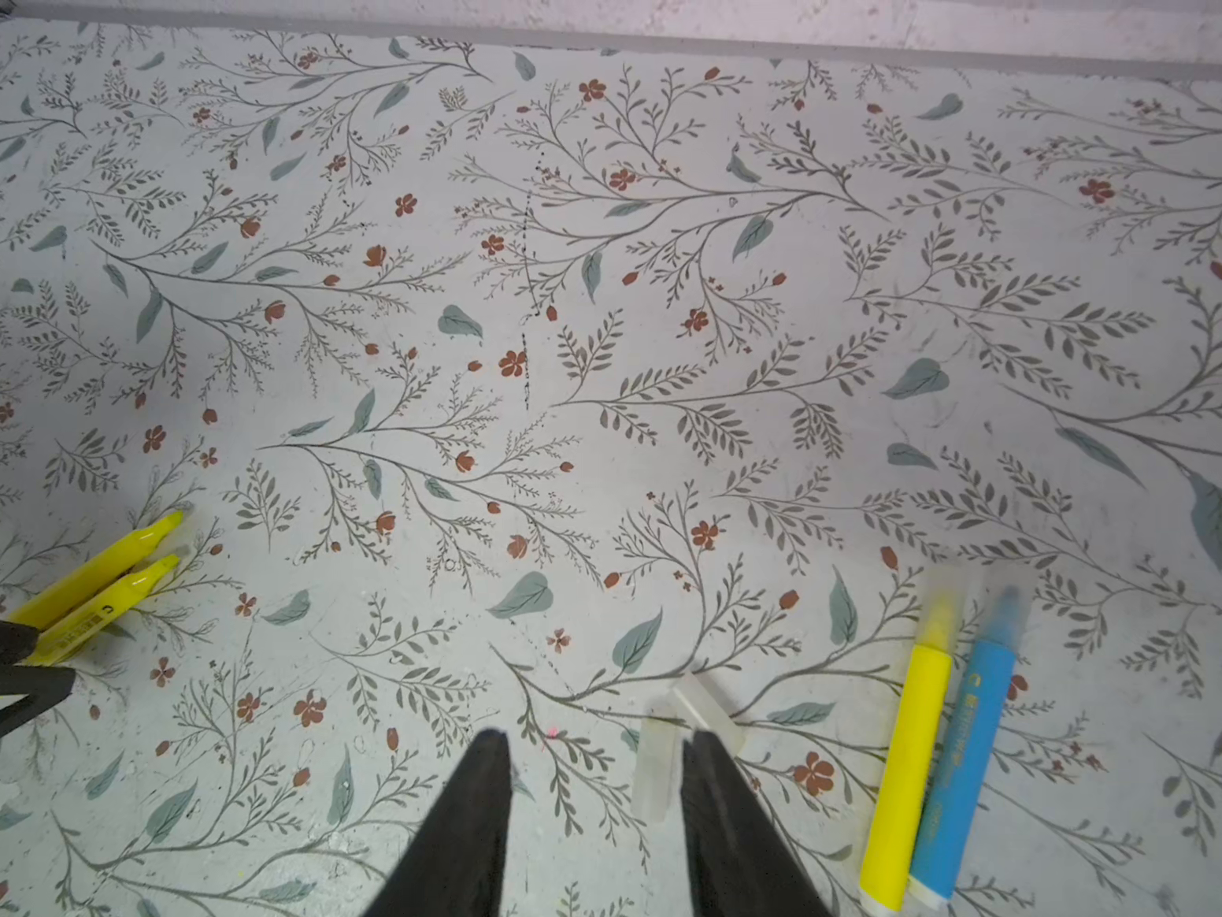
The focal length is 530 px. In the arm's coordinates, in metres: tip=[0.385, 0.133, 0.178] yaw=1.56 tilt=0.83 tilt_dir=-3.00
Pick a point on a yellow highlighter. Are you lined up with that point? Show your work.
Yellow highlighter: pixel (903, 785)
Going straight down, the gripper lands at: (655, 708)
Error right in the picture ≈ 0.101 m
Error up in the picture ≈ -0.025 m
Picture right, in the arm's axes = (cos(yaw), sin(yaw)) = (cos(1.56), sin(1.56)) = (0.011, 1.000)
Picture up, in the arm's axes = (-sin(yaw), cos(yaw)) = (-1.000, 0.011)
Move = error right × picture right + error up × picture up = 0.101 × (0.011, 1.000) + (-0.025) × (-1.000, 0.011) = (0.026, 0.101) m
Goal = tip + move = (0.385, 0.133) + (0.026, 0.101) = (0.411, 0.234) m
Length of the move = √(0.026² + 0.101²) = 0.104 m
Lined up (within 0.02 m)? 0.104 ≥ 0.02, so no
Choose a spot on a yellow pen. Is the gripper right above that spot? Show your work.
Yellow pen: pixel (126, 553)
Going straight down, the gripper lands at: (655, 708)
Error right in the picture ≈ -0.303 m
Error up in the picture ≈ 0.074 m
Picture right, in the arm's axes = (cos(yaw), sin(yaw)) = (cos(1.56), sin(1.56)) = (0.011, 1.000)
Picture up, in the arm's axes = (-sin(yaw), cos(yaw)) = (-1.000, 0.011)
Move = error right × picture right + error up × picture up = -0.303 × (0.011, 1.000) + 0.074 × (-1.000, 0.011) = (-0.077, -0.302) m
Goal = tip + move = (0.385, 0.133) + (-0.077, -0.302) = (0.308, -0.169) m
Length of the move = √((-0.077)² + (-0.302)²) = 0.312 m
Lined up (within 0.02 m)? 0.312 ≥ 0.02, so no
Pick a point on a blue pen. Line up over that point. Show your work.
Blue pen: pixel (987, 677)
Going straight down, the gripper lands at: (655, 708)
Error right in the picture ≈ 0.140 m
Error up in the picture ≈ 0.014 m
Picture right, in the arm's axes = (cos(yaw), sin(yaw)) = (cos(1.56), sin(1.56)) = (0.011, 1.000)
Picture up, in the arm's axes = (-sin(yaw), cos(yaw)) = (-1.000, 0.011)
Move = error right × picture right + error up × picture up = 0.140 × (0.011, 1.000) + 0.014 × (-1.000, 0.011) = (-0.012, 0.140) m
Goal = tip + move = (0.385, 0.133) + (-0.012, 0.140) = (0.373, 0.273) m
Length of the move = √((-0.012)² + 0.140²) = 0.141 m
Lined up already (within 0.02 m)? 0.141 ≥ 0.02, so no
